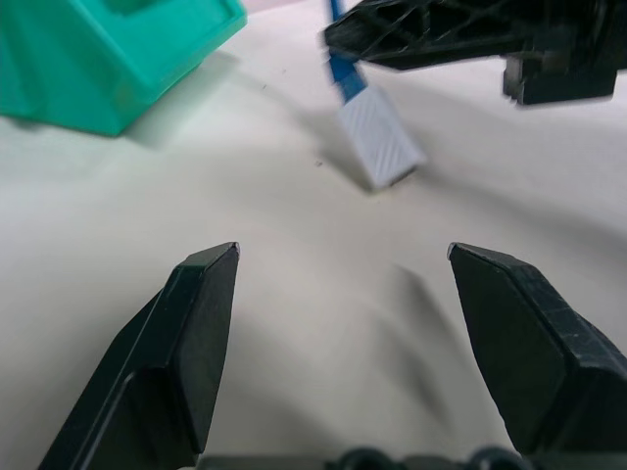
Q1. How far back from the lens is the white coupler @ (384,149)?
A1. 14.9 centimeters

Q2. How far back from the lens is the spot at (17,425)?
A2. 7.4 centimeters

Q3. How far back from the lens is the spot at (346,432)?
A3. 8.3 centimeters

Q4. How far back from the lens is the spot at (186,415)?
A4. 6.5 centimeters

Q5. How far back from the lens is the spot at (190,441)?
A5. 6.9 centimeters

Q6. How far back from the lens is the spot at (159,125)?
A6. 17.0 centimeters

